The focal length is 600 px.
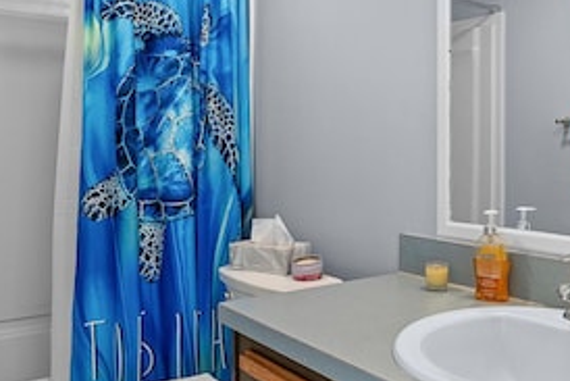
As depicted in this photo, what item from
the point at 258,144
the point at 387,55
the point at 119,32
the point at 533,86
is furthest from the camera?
the point at 258,144

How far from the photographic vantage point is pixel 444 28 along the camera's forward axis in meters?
1.51

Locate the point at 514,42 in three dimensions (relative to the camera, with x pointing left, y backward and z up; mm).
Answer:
(-549, -1352, 352)

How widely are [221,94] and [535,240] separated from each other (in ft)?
4.30

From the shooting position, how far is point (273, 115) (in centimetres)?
230

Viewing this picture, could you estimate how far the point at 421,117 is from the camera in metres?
1.62

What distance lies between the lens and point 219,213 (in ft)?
7.34

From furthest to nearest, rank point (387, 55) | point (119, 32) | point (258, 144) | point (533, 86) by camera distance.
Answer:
point (258, 144), point (119, 32), point (387, 55), point (533, 86)

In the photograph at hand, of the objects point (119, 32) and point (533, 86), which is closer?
point (533, 86)

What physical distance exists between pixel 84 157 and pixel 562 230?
1467 millimetres

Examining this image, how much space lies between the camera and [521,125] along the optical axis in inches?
53.6

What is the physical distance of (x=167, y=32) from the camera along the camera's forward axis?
2115 millimetres

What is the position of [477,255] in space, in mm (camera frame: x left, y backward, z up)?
(-449, -1360, -147)

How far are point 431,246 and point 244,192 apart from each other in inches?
36.0

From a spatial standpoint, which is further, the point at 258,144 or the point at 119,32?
the point at 258,144

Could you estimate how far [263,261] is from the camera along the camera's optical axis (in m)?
2.02

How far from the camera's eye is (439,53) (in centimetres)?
152

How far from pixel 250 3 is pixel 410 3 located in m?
0.89

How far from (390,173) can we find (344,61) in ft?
1.37

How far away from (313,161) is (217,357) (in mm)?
804

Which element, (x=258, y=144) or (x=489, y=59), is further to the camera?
(x=258, y=144)

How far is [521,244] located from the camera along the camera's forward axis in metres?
1.35

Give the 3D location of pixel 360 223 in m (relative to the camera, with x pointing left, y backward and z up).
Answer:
(-0.24, -1.86, -0.10)
